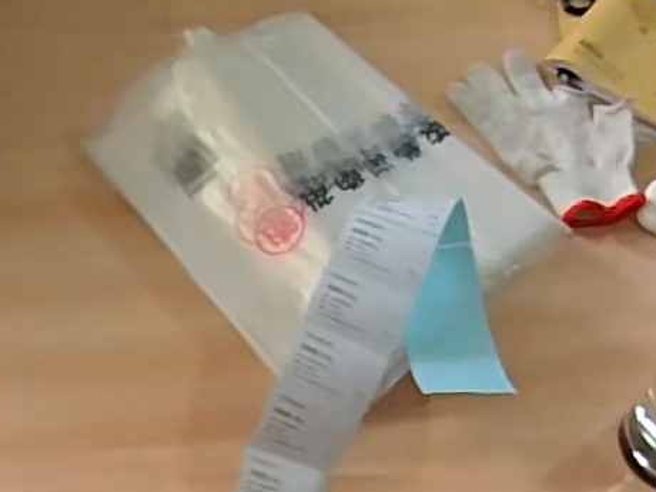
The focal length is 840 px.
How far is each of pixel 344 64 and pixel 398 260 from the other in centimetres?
21.9

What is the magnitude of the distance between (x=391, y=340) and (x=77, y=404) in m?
0.221

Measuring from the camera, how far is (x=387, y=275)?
531 millimetres

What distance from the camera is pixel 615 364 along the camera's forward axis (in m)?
0.584

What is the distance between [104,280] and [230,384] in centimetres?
13.0

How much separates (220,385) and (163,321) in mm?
67

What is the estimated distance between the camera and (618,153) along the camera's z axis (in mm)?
664

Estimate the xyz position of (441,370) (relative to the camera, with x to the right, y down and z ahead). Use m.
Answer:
(0.071, 0.077, 0.519)

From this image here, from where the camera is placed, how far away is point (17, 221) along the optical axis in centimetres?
63.8

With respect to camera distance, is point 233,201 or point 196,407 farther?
point 233,201

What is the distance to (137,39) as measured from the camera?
29.00 inches

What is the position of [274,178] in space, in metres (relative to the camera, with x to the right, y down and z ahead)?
(-0.040, -0.049, 0.620)

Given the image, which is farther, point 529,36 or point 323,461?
point 529,36

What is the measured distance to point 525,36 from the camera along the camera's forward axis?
0.764 meters

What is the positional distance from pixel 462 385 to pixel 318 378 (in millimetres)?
90

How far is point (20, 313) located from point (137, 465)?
0.149 m

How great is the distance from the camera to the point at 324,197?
2.001ft

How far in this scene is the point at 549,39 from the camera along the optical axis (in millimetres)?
760

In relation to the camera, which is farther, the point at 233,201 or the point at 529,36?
the point at 529,36

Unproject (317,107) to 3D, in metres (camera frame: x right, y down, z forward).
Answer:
(-0.008, -0.108, 0.656)

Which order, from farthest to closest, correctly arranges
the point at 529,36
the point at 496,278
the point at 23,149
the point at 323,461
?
the point at 529,36 > the point at 23,149 > the point at 496,278 > the point at 323,461

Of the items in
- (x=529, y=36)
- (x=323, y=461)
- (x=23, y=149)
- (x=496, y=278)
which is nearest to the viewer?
(x=323, y=461)

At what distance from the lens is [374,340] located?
20.66 inches
